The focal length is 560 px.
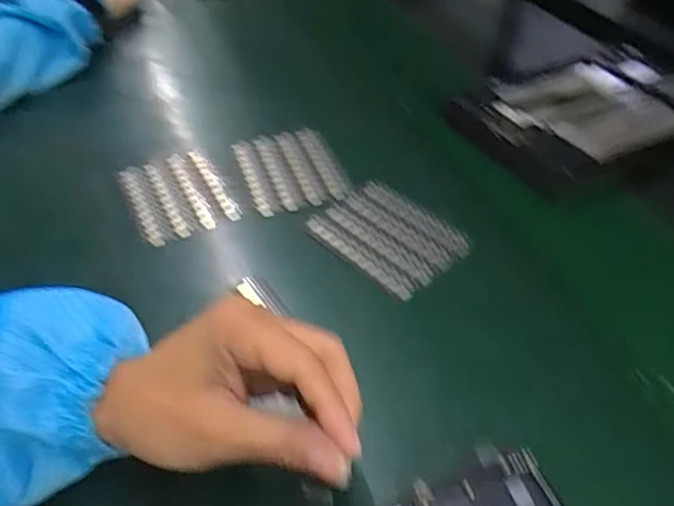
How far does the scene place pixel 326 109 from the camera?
34.60 inches

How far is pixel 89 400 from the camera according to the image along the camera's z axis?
0.242 meters

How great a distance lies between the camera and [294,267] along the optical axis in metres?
0.399

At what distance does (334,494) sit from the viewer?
30.2 centimetres

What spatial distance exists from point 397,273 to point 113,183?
25.5 cm

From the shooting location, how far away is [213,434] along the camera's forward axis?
0.226 meters

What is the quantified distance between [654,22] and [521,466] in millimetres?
994

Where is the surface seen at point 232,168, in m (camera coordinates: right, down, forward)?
(-0.089, -0.072, 0.481)

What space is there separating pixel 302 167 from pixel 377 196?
0.075 meters

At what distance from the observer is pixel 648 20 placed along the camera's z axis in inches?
38.67

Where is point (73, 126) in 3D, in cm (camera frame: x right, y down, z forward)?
(-26.5, -12.7, 56.6)

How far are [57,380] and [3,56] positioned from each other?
0.449 metres

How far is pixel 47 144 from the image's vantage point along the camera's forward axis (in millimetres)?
547

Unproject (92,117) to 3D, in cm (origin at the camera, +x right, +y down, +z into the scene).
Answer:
(-24.9, -13.8, 57.3)

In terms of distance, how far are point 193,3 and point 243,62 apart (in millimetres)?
108

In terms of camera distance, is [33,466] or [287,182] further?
[287,182]

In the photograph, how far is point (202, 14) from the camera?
81.3 cm

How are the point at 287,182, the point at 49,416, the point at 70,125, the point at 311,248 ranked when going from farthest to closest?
1. the point at 70,125
2. the point at 287,182
3. the point at 311,248
4. the point at 49,416

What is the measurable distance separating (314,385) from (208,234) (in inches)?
8.73

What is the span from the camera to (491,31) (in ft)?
3.209

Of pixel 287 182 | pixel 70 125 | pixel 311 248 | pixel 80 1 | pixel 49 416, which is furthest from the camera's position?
pixel 80 1

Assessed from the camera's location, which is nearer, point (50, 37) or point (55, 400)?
point (55, 400)

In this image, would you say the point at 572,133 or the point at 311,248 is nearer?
the point at 311,248
